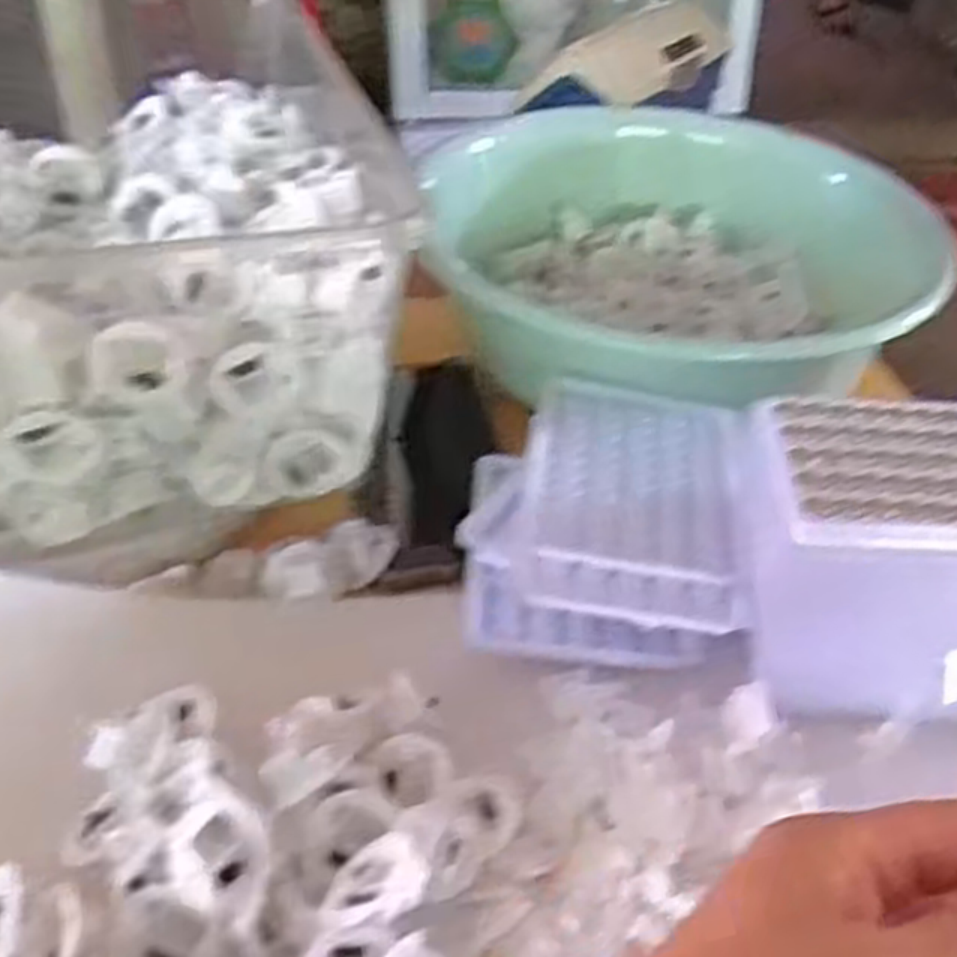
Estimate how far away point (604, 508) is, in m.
0.492
